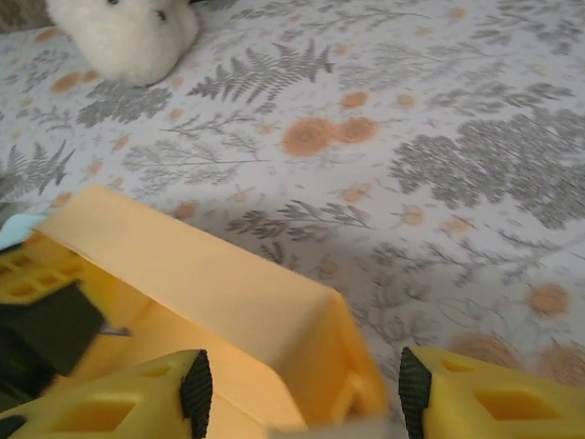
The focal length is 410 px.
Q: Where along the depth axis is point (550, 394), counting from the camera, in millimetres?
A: 67 millimetres
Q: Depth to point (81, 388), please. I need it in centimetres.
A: 7.2 centimetres
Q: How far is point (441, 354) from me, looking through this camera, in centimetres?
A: 8.4 centimetres
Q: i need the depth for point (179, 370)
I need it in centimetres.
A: 7.9 centimetres
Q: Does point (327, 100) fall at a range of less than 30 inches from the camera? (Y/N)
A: Y
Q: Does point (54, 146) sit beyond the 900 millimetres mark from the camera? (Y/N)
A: N
